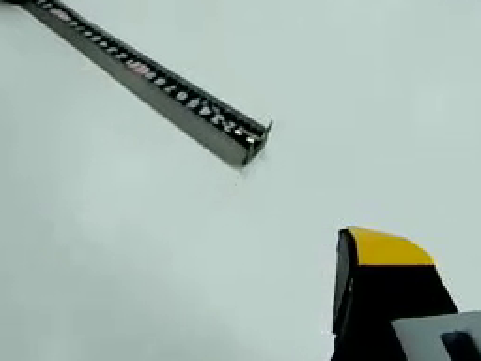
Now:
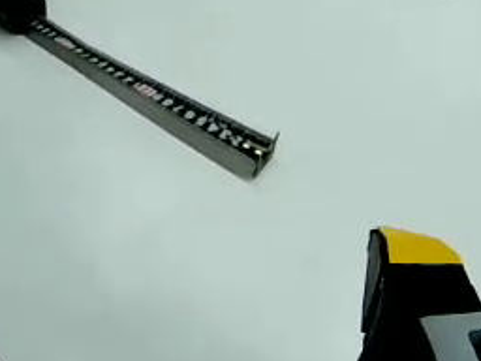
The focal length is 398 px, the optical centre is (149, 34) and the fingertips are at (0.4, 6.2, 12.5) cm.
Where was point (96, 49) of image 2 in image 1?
[91, 23]
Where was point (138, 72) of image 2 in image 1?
[132, 48]
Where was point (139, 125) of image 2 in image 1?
[131, 103]
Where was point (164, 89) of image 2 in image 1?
[157, 68]
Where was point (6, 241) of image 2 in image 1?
out of view
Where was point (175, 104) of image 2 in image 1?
[168, 84]
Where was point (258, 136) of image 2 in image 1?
[251, 123]
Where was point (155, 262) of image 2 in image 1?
[135, 247]
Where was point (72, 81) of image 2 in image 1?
[66, 55]
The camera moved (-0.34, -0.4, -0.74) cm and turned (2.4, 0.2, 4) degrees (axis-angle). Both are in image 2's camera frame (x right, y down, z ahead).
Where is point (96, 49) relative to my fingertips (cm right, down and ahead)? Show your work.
Same point in image 1: (91, 23)
Lens distortion: small
Corrected for the turn = (91, 23) rotated by (-2.4, -0.2, -4) degrees = (90, 44)
Parallax in x = 90 - 96 = -6 px, too small to triangulate
Depth by eye ≈ 33.8 cm
Right of the camera = (x - centre x) * depth / focal length = (96 - 149) * 33.8 / 398 = -4.5 cm
Down from the camera = (y - centre y) * depth / focal length = (49 - 34) * 33.8 / 398 = 1.3 cm
From the fingertips = (right, down, depth) - fingertips = (-4.5, 1.3, 33.8) - (0.4, 6.2, 12.5) = (-4.9, -4.9, 21.3) cm
Is that point where the fingertips would close? no
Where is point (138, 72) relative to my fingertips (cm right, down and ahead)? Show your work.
Same point in image 1: (132, 48)
Lens distortion: small
Corrected for the turn = (132, 48) rotated by (-2.4, -0.2, -4) degrees = (132, 66)
Parallax in x = 132 - 138 = -6 px, too small to triangulate
Depth by eye ≈ 30.9 cm
Right of the camera = (x - centre x) * depth / focal length = (138 - 149) * 30.9 / 398 = -0.9 cm
Down from the camera = (y - centre y) * depth / focal length = (72 - 34) * 30.9 / 398 = 3.0 cm
From the fingertips = (right, down, depth) - fingertips = (-0.9, 3.0, 30.9) - (0.4, 6.2, 12.5) = (-1.3, -3.2, 18.4) cm
Is that point where the fingertips would close? no
